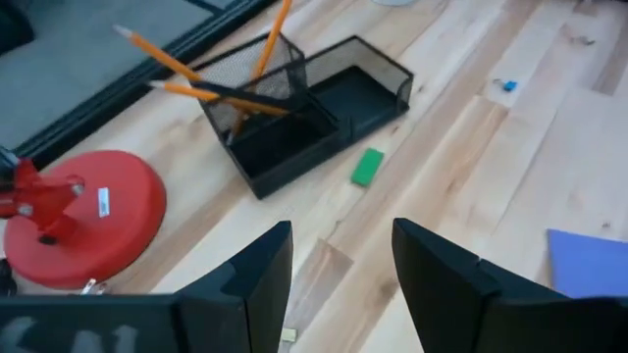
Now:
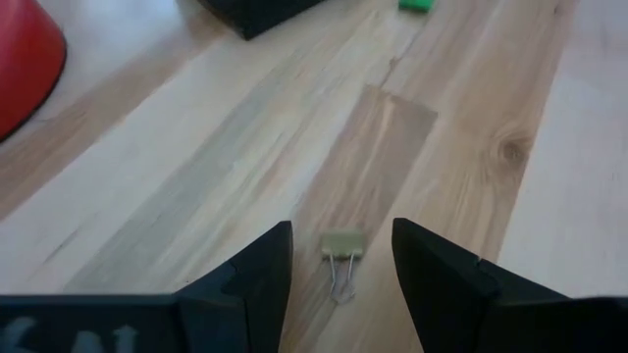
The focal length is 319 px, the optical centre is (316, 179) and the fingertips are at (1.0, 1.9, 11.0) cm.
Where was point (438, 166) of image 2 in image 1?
[343, 296]
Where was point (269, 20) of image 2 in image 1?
[273, 188]
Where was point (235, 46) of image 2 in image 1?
[253, 203]
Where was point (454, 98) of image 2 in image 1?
[365, 252]
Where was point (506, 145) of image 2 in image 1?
[383, 286]
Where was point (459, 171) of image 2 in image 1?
[354, 300]
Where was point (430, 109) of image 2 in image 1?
[350, 258]
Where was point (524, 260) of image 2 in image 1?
out of view
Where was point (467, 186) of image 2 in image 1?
[355, 310]
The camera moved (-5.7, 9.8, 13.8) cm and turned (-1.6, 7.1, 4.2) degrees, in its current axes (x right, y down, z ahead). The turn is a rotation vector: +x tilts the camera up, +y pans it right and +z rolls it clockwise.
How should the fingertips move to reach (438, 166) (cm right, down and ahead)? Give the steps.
Same point in image 1: (343, 296)
Lens distortion: small
Without the rotation = (343, 296) rotated by (1.6, -7.1, -4.2) degrees = (311, 285)
Shift in x = 311 - 438 = -127 px
Pixels from centre = 311 - 316 = -5 px
Depth = (focal length · move right - pixels from centre · move ahead) / shift = (319 · (-5.7) - (-5) · 13.8) / (-127) = (-1818.3 - (-69)) / (-127) = -1749.3 / (-127) = 13.8 cm
Right of the camera = (x - centre x) · depth / focal length = (438 - 316) · 13.8 / 319 = 5.3 cm
Down from the camera = (y - centre y) · depth / focal length = (166 - 179) · 13.8 / 319 = -0.6 cm
Offset = (right, down, depth) - fingertips = (5.3, -0.6, 13.8) - (1.0, 1.9, 11.0) = (4.3, -2.5, 2.8) cm
Between the fingers? no
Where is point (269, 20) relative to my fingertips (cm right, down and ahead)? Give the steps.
Same point in image 1: (273, 188)
Lens distortion: small
Without the rotation = (273, 188) rotated by (1.6, -7.1, -4.2) degrees = (232, 184)
Shift in y = 184 - 20 = 164 px
Pixels from centre = 184 - 179 = 5 px
Depth = (focal length · move down - pixels from centre · move ahead) / shift = (319 · 9.8 - 5 · 13.8) / 164 = (3126.2 - 69) / 164 = 3057.2 / 164 = 18.6 cm
Right of the camera = (x - centre x) · depth / focal length = (269 - 316) · 18.6 / 319 = -2.7 cm
Down from the camera = (y - centre y) · depth / focal length = (20 - 179) · 18.6 / 319 = -9.3 cm
Offset = (right, down, depth) - fingertips = (-2.7, -9.3, 18.6) - (1.0, 1.9, 11.0) = (-3.7, -11.2, 7.6) cm
Between the fingers? no
